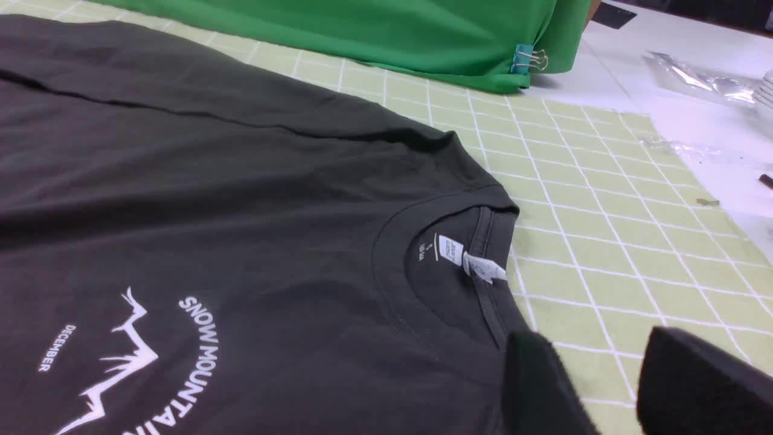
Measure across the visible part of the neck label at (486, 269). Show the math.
Physical size ~ 2.9 cm
Edge pixels: (463, 258), (507, 280)
Size in the image = sqrt((507 - 463)**2 + (280 - 258)**2) = 49 px
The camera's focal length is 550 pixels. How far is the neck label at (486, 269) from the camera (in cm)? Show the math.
Depth = focal length * physical size / size in the image = 550 * 2.9 / 49 = 32.6 cm
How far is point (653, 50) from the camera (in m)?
0.808
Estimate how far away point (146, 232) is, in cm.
33.4
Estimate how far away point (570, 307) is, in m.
0.348
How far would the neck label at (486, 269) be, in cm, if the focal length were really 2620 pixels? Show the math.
Depth = focal length * physical size / size in the image = 2620 * 2.9 / 49 = 155.1 cm
